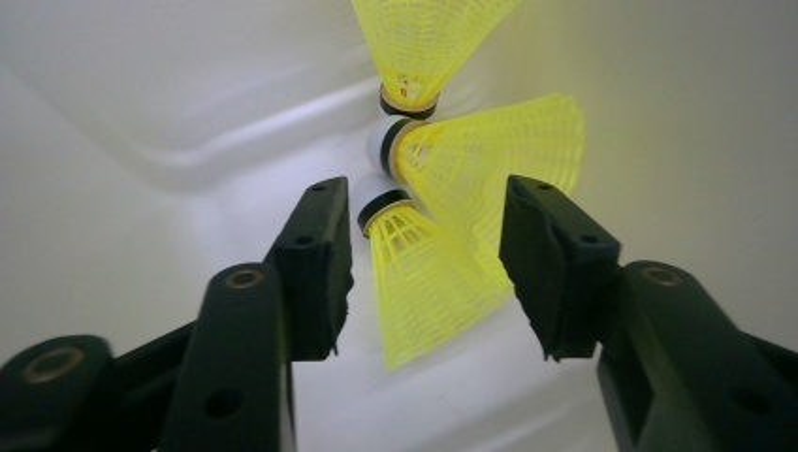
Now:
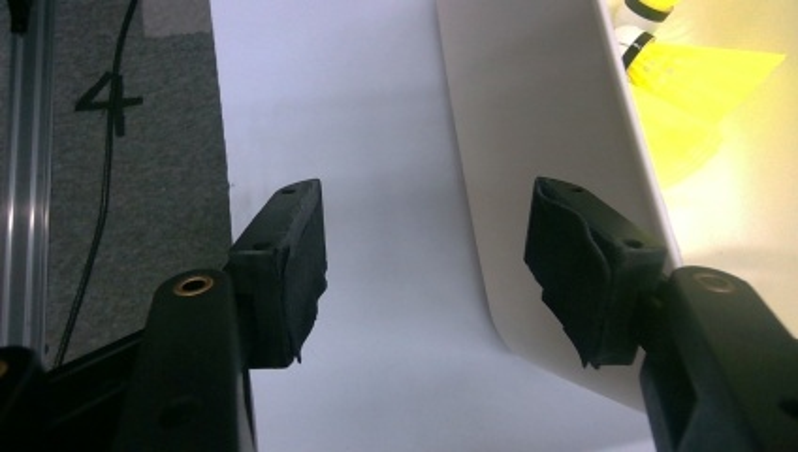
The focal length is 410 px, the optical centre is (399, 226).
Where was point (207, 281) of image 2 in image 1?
on the gripper
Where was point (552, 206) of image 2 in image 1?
on the gripper
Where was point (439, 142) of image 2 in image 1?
hidden
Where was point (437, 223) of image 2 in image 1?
hidden
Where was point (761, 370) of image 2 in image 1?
on the gripper
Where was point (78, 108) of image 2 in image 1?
out of view
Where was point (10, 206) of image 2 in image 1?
out of view
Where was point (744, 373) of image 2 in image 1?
on the gripper
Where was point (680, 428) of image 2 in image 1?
on the gripper
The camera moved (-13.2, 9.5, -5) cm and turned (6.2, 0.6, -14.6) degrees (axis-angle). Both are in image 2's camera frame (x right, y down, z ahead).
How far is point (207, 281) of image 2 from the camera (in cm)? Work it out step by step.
Match in image 1: it moves with the camera, so can't triangulate
Depth ≈ 7.4 cm
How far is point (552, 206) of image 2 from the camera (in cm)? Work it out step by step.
Match in image 1: it moves with the camera, so can't triangulate
Depth ≈ 9.5 cm
